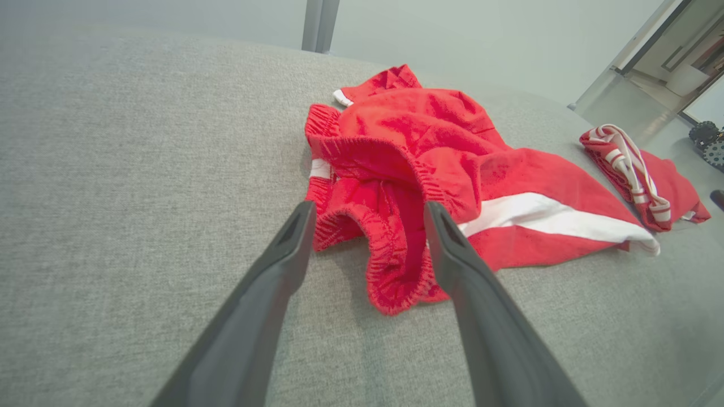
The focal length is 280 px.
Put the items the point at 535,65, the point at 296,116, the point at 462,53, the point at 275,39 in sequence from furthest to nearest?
the point at 535,65 → the point at 462,53 → the point at 275,39 → the point at 296,116

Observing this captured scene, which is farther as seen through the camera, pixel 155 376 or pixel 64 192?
pixel 64 192

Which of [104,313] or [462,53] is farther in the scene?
[462,53]

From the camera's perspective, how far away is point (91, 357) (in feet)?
0.357

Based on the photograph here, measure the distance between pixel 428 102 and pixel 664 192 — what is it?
349mm

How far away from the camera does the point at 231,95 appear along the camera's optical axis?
236 millimetres

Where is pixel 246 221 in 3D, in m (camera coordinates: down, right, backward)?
(0.017, -0.069, -0.164)

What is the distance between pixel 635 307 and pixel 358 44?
69.6 centimetres

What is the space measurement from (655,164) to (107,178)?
0.592m

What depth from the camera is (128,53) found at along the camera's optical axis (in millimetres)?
241

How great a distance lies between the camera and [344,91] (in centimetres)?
26.8

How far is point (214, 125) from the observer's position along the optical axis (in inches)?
8.12

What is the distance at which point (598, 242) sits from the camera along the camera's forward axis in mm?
220

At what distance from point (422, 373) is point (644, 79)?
5.718 m

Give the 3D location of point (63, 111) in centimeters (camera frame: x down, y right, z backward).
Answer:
(-5.7, -20.3, -17.7)

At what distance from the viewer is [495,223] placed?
7.83 inches

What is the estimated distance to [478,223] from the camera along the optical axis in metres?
0.189

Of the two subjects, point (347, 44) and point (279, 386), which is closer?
point (279, 386)

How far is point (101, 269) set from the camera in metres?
0.128

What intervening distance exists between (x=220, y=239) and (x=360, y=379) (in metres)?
0.105

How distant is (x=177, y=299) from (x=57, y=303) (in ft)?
0.164

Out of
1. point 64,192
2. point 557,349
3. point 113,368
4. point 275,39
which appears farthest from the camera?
point 275,39

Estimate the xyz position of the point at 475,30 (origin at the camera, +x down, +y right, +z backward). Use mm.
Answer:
(-436, 302, -722)
